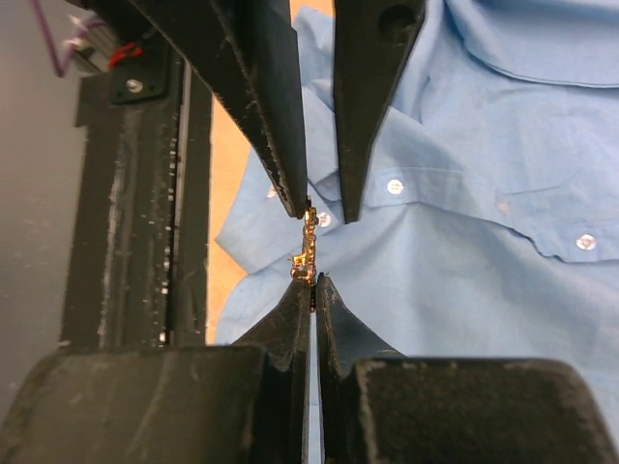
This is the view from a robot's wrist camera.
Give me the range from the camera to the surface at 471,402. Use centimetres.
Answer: about 3.1 cm
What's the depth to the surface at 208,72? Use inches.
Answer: about 3.7 in
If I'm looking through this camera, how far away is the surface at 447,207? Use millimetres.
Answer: about 271 mm
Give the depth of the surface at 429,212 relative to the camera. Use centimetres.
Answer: about 29.7 cm
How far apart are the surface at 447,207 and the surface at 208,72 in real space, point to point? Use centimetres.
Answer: about 21.4 cm
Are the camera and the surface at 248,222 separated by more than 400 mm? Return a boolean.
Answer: false
